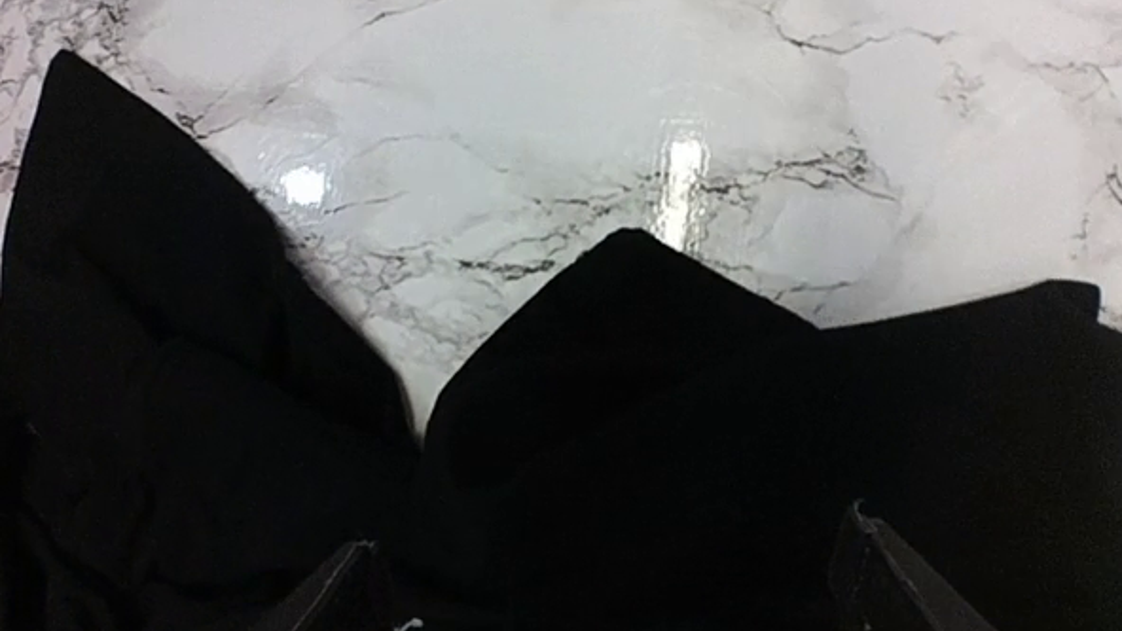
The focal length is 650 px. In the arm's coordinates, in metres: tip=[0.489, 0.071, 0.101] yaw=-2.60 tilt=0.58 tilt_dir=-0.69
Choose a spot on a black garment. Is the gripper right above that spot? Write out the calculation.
Black garment: at (609, 533)
Going straight down, the gripper lands at: (650, 479)
Offset right in the picture ≈ -0.009 m
Offset up in the picture ≈ -0.013 m
Picture right, in the arm's axes = (cos(yaw), sin(yaw)) = (cos(-2.60), sin(-2.60)) = (-0.857, -0.516)
Picture up, in the arm's axes = (-sin(yaw), cos(yaw)) = (0.516, -0.857)
Move = offset right × picture right + offset up × picture up = -0.009 × (-0.857, -0.516) + (-0.013) × (0.516, -0.857) = (0.001, 0.016) m
Target = tip + move = (0.489, 0.071) + (0.001, 0.016) = (0.490, 0.087) m
Distance to move = √(0.001² + 0.016²) = 0.016 m
Lined up (within 0.02 m)? 0.016 < 0.02, so yes
